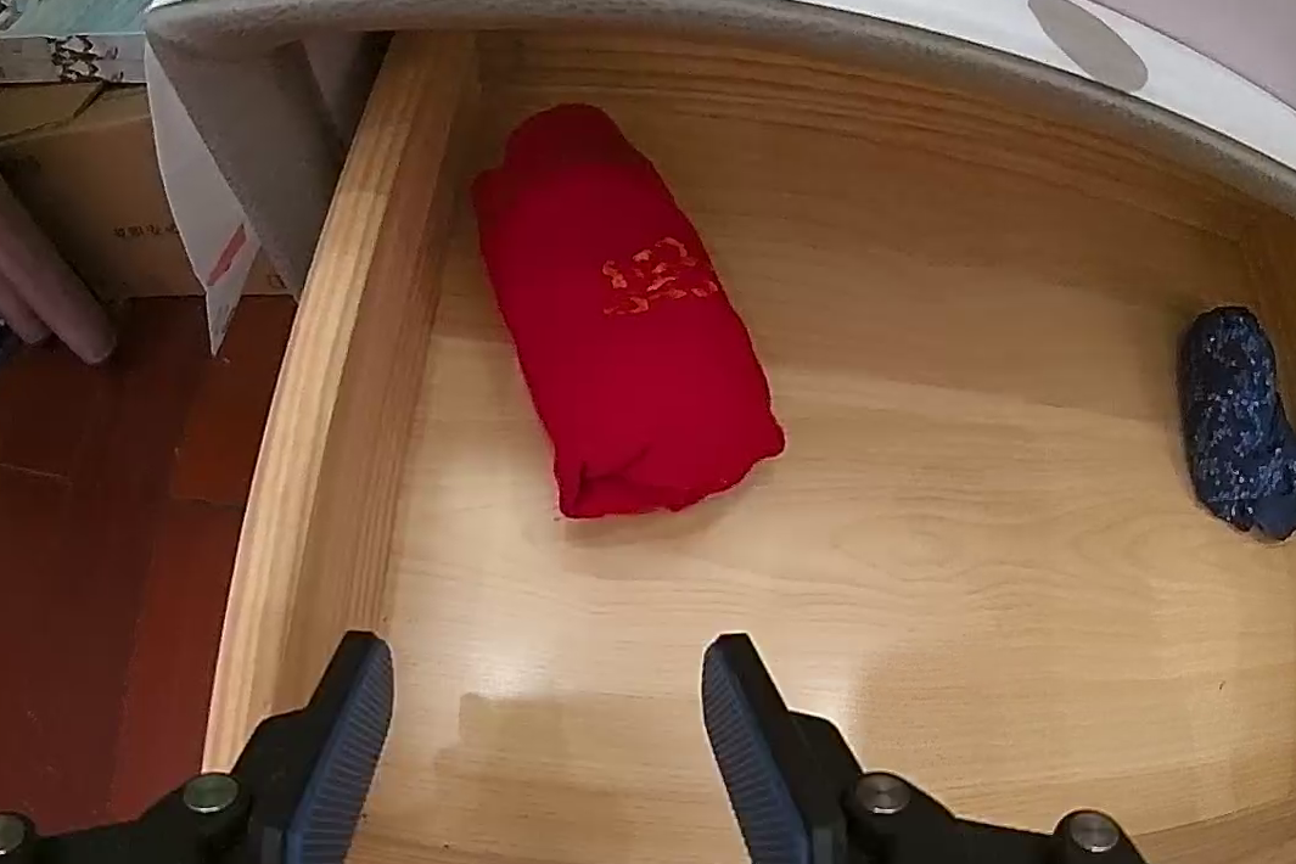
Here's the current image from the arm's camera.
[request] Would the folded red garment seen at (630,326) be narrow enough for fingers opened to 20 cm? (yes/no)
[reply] Yes.
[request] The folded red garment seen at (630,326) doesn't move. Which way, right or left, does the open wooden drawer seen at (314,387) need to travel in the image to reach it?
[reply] Right.
